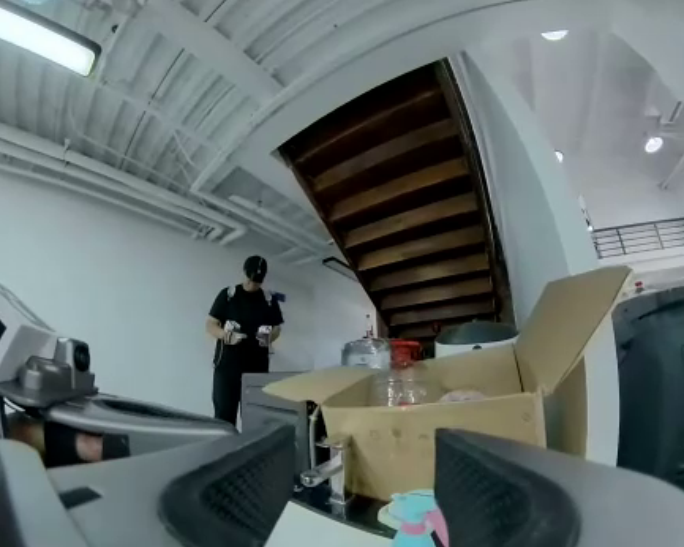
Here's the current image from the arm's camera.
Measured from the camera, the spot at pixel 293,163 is 6 feet away.
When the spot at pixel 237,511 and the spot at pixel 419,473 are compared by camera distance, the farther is the spot at pixel 419,473.
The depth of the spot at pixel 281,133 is 5 feet.
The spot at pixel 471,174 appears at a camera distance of 5 feet.
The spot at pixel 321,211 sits 6 feet from the camera.
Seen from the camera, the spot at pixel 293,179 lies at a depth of 6 feet.
